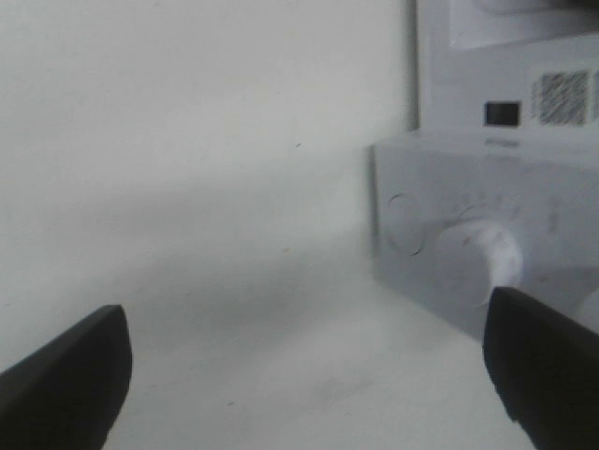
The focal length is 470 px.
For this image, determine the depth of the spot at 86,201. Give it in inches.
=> 9.4 inches
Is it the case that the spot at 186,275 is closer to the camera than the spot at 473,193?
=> No
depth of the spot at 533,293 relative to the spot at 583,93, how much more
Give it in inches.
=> 1.3 inches
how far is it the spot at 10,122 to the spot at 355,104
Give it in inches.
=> 7.2 inches
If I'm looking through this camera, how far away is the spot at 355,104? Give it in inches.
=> 11.3 inches
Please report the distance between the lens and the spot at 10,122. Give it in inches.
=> 8.6 inches
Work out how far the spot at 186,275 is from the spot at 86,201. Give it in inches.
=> 2.6 inches
